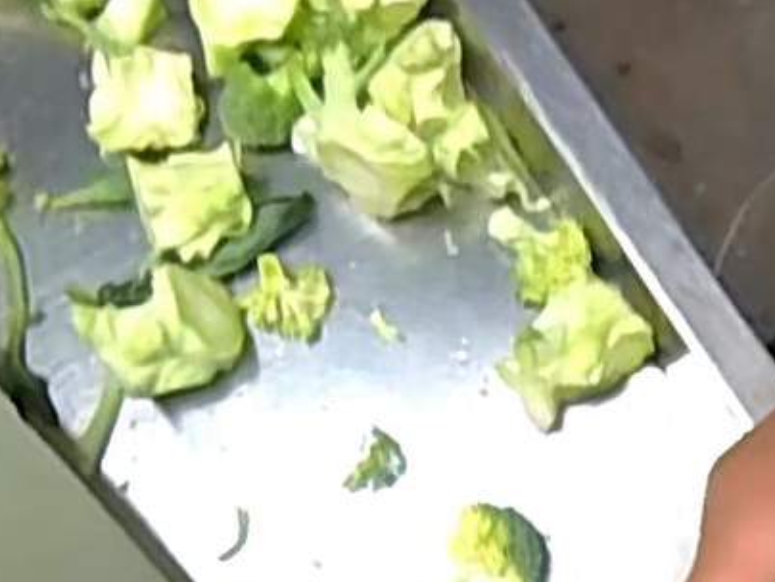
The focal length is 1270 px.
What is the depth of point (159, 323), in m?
0.426
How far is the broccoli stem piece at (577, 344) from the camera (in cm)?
44.7
